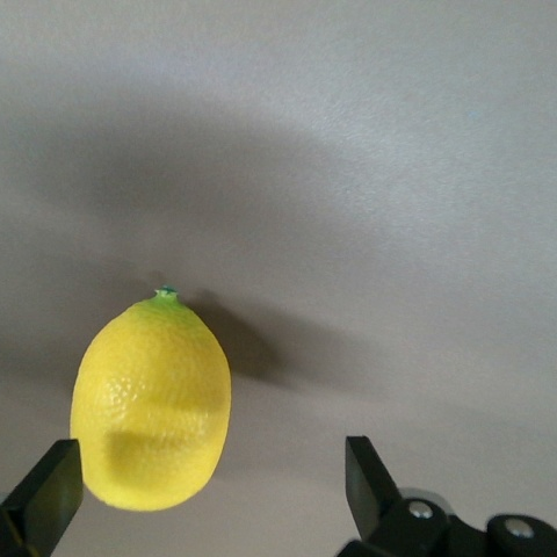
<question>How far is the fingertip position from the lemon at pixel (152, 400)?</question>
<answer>3.1 cm in a straight line.</answer>
